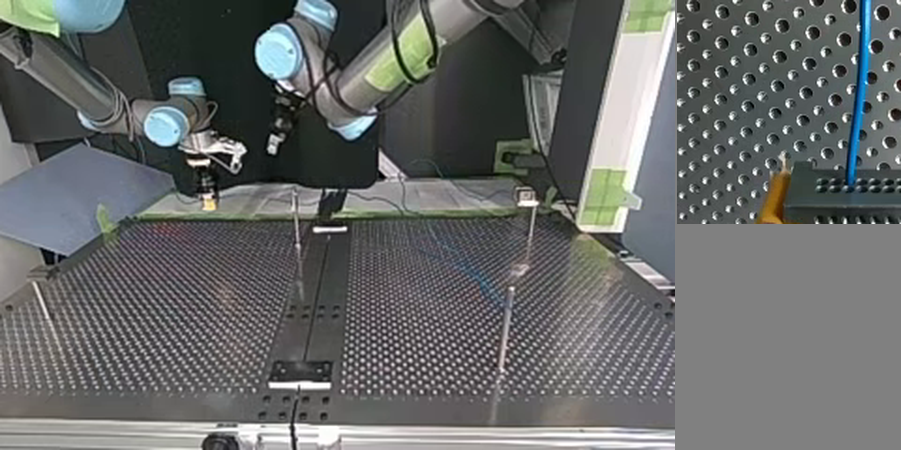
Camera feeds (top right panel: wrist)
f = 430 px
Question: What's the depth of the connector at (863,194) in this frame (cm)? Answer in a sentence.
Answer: The depth of the connector at (863,194) is 11.4 cm.

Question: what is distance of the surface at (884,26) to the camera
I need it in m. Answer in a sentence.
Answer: Looking through the camera, the surface at (884,26) is about 0.248 m away.

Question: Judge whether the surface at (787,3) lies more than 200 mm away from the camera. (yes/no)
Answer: yes

